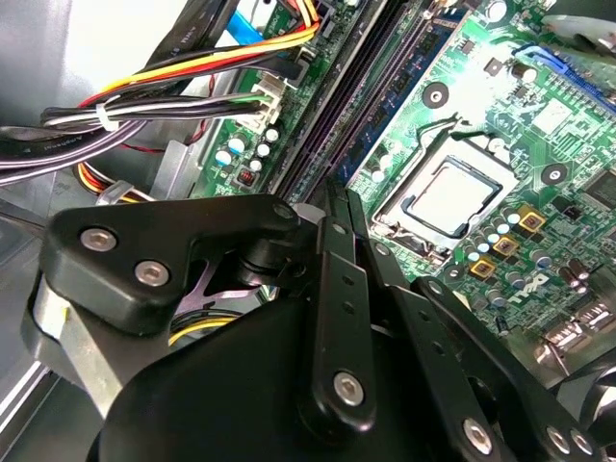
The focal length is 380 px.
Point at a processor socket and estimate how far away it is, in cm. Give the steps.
Position in the image: (454, 183)
Endpoints: (415, 250), (483, 136)
Size in pixels = √((483 − 415)² + (250 − 136)²) = 133 px
True size ≈ 7.0 cm
Depth = focal length × true size / size in pixels = 380 × 7.0 / 133 = 20.0 cm
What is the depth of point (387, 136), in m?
0.185
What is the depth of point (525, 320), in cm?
24.5
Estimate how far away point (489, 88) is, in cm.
17.0
